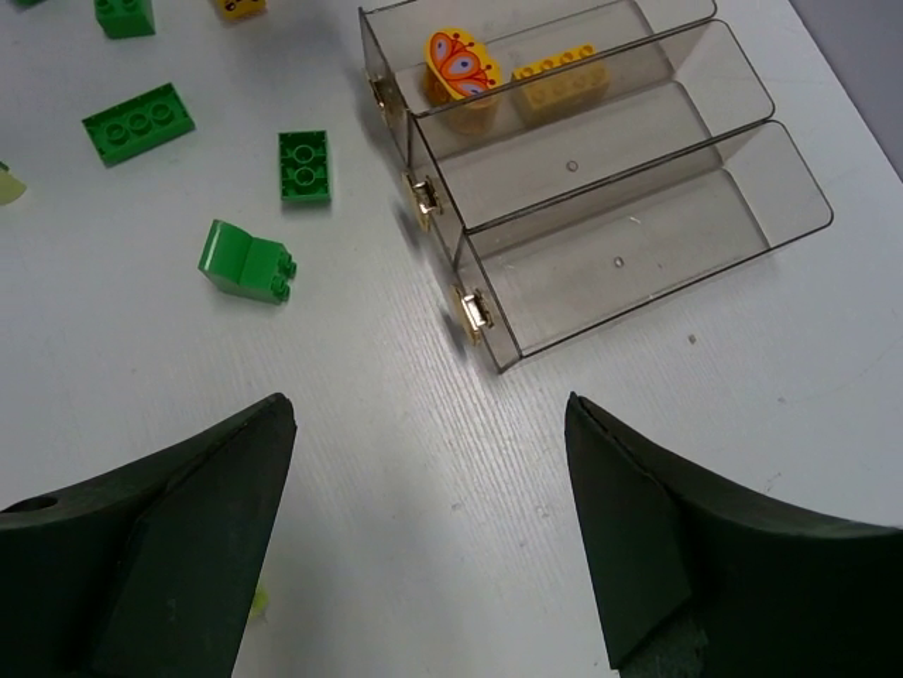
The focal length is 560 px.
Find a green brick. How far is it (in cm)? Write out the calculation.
Location: (151, 119)
Edges: (95, 143), (183, 105)
Size in pixels = √((183 - 95)² + (143 - 105)²) = 96 px
Real size ≈ 6.3 cm
Distance = focal length · real size / size in pixels = 560 · 6.3 / 96 = 36.8 cm
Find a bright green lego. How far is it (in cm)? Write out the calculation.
Location: (249, 267)
Edges: (203, 250), (291, 279)
Size in pixels = √((291 - 203)² + (279 - 250)²) = 93 px
Real size ≈ 5.8 cm
Distance = focal length · real size / size in pixels = 560 · 5.8 / 93 = 34.9 cm
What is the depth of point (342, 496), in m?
0.34
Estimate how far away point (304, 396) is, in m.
0.35
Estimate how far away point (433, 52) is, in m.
0.37
